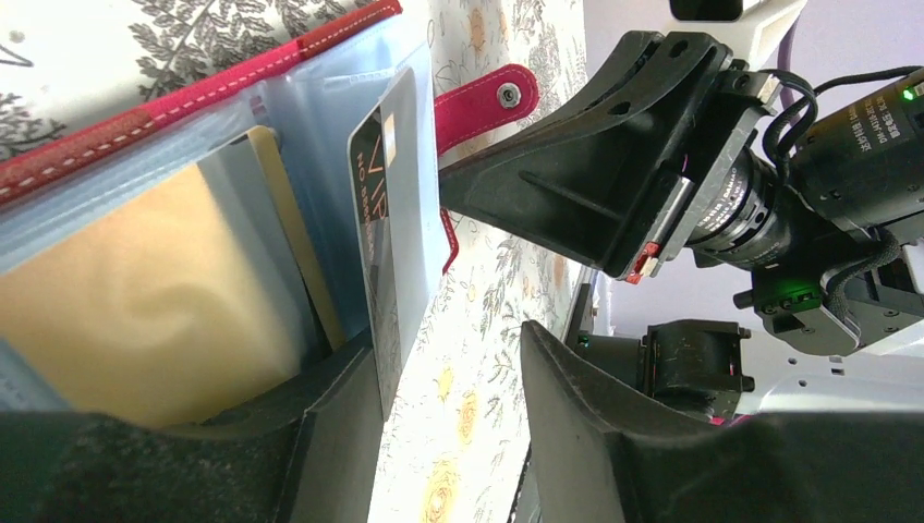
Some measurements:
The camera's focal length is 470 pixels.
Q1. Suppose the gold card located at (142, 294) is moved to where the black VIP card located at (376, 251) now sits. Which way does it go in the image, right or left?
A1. right

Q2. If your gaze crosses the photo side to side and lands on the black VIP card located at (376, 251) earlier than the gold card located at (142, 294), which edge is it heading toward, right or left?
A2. left

